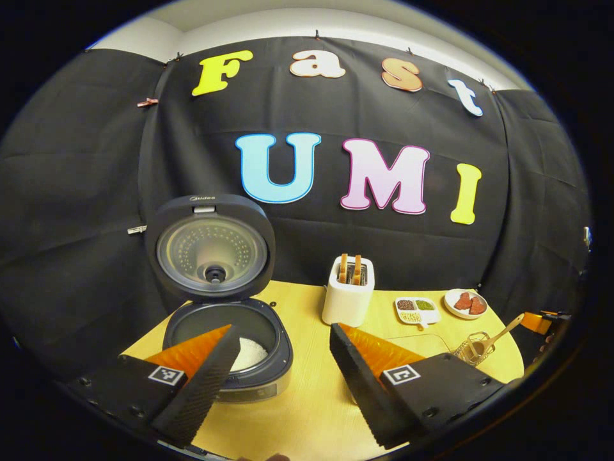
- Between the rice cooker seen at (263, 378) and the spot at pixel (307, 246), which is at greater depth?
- The spot at pixel (307, 246).
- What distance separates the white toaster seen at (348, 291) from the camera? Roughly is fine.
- 20 in.
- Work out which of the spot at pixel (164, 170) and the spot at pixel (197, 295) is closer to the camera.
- The spot at pixel (197, 295).
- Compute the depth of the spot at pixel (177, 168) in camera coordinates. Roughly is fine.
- 29 in.
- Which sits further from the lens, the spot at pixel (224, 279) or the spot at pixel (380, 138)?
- The spot at pixel (380, 138).
